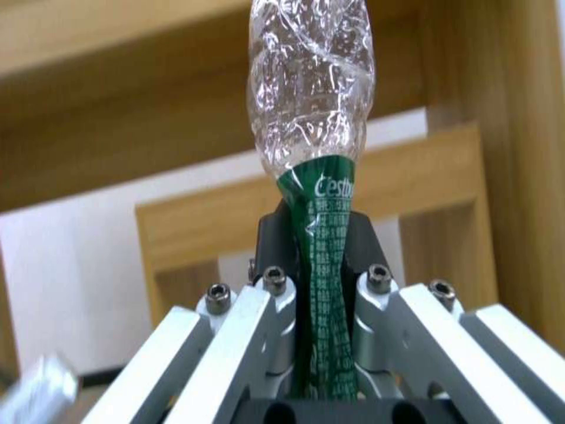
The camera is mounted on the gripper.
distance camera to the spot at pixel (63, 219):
0.880 metres.
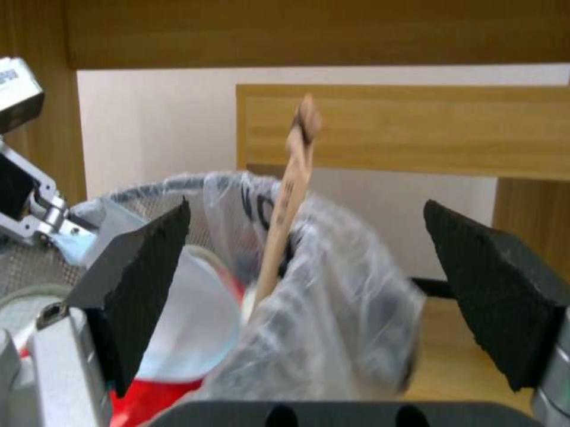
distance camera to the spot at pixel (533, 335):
0.076 metres.
